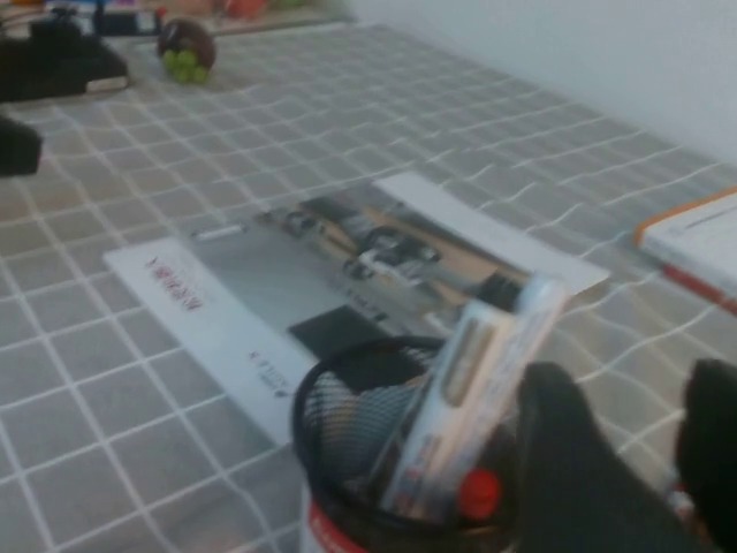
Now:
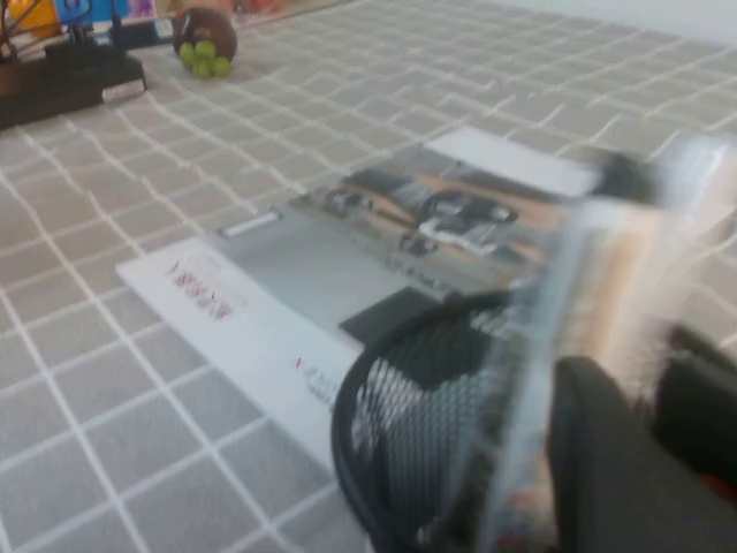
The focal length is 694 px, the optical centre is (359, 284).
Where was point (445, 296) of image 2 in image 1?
[374, 317]
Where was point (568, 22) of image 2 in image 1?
[510, 84]
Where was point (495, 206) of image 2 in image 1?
[424, 246]
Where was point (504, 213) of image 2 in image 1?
[431, 254]
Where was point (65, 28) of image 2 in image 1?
[50, 6]
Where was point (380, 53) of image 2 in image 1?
[344, 86]
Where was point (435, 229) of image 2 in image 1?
[373, 259]
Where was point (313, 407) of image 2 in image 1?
[263, 390]
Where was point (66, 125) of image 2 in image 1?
[52, 109]
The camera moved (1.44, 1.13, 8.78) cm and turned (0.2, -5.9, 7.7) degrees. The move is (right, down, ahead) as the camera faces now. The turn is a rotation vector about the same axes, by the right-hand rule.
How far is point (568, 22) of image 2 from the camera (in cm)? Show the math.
Same point in image 1: (510, 84)
Lens distortion: small
Without the rotation = (510, 84) rotated by (-0.2, 5.9, -7.7) degrees = (557, 58)
Shift in y = 58 - 22 = 36 px
Pixels from centre = 58 - 284 = -226 px
Depth = (focal length × move down - pixels from centre × move ahead) / shift = (694 × 1.13 - (-226) × 8.78) / 36 = (784.22 - (-1984.28)) / 36 = 2768.5 / 36 = 76.9 cm
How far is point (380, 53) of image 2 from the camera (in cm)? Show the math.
Same point in image 1: (344, 86)
Lens distortion: small
Without the rotation = (344, 86) rotated by (-0.2, 5.9, -7.7) degrees = (389, 87)
Shift in y = 87 - 53 = 34 px
Pixels from centre = 87 - 284 = -197 px
Depth = (focal length × move down - pixels from centre × move ahead) / shift = (694 × 1.13 - (-197) × 8.78) / 34 = (784.22 - (-1729.66)) / 34 = 2513.88 / 34 = 73.9 cm
